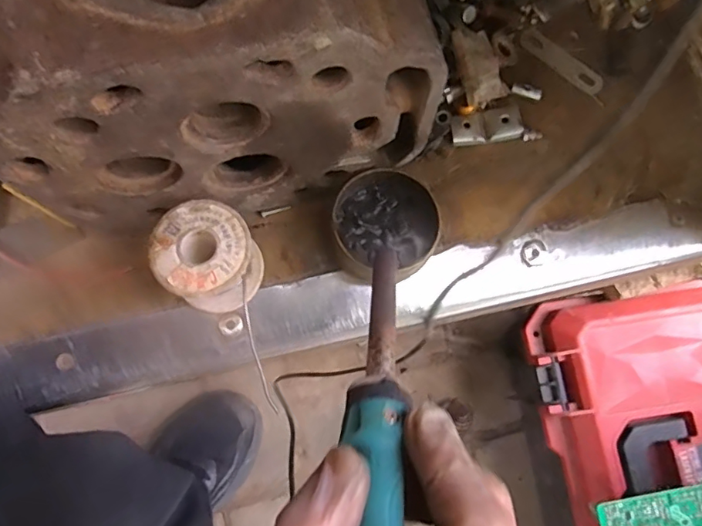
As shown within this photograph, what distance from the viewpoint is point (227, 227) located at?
28.0 centimetres

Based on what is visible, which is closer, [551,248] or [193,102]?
[193,102]

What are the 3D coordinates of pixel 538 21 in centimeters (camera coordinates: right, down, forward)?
(13.1, -16.8, 35.6)

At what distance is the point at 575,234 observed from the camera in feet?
1.10

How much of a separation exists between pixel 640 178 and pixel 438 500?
27.8 centimetres

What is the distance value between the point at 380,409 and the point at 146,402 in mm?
509

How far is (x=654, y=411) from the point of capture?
0.44 metres

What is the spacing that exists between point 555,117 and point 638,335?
0.23 meters

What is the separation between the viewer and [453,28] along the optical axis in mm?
327

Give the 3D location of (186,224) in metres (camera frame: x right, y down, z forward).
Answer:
(-0.090, -0.021, 0.280)

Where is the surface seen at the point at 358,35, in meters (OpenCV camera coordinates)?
(0.003, -0.086, 0.193)

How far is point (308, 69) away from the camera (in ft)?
0.67

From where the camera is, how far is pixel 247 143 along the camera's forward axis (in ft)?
0.83

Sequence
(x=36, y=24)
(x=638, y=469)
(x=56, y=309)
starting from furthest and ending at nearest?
1. (x=638, y=469)
2. (x=56, y=309)
3. (x=36, y=24)

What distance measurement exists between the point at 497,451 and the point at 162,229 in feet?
1.58

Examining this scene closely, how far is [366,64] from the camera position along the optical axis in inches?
8.23

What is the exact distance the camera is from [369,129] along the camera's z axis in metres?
0.28

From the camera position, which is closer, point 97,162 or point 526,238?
point 97,162

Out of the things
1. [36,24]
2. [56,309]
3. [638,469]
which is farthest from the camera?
[638,469]

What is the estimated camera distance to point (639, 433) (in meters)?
0.44

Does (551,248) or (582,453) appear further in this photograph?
(582,453)

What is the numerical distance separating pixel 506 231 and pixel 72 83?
0.25 m

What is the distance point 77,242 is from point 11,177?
0.11 metres
